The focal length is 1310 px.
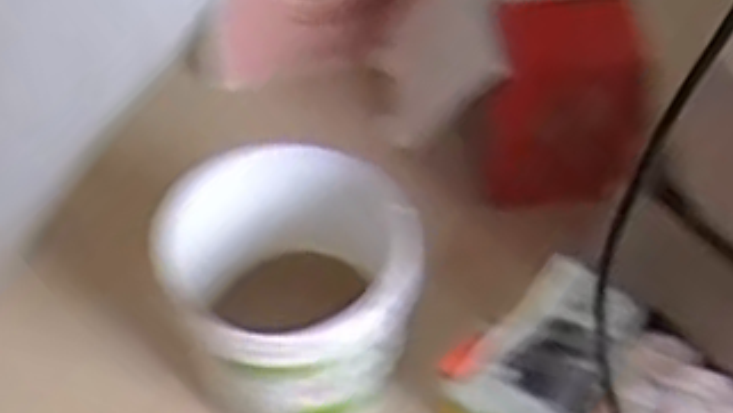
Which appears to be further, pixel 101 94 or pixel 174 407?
pixel 174 407

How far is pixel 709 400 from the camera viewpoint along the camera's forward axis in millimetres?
1374

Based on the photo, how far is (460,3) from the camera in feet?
5.284

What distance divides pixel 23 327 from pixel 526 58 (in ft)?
2.126

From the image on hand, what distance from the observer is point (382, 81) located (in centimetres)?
167.7

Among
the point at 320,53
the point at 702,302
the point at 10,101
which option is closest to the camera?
the point at 10,101

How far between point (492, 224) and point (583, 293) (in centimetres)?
23.9

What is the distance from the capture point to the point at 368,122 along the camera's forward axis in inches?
65.09

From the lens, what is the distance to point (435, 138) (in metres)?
1.637

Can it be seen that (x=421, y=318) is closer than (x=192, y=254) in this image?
No

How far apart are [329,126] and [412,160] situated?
0.381 ft

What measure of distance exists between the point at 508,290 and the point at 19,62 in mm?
1480

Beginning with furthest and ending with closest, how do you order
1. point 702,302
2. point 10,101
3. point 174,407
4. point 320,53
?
point 320,53 → point 174,407 → point 702,302 → point 10,101

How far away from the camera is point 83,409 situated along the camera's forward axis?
1.515 m

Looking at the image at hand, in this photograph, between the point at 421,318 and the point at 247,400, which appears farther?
the point at 421,318

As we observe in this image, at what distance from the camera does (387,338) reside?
1.455 m

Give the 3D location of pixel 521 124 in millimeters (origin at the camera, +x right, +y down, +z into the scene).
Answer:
(186, -99, 1557)

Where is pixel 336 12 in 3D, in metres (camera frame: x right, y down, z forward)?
(-0.038, -0.251, 1.690)

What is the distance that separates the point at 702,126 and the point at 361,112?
55.8cm

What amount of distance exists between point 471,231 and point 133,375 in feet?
1.505

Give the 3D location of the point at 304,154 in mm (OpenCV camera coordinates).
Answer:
(-67, -57, 1434)

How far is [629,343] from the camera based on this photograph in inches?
55.20

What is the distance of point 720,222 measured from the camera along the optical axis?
1.282 metres
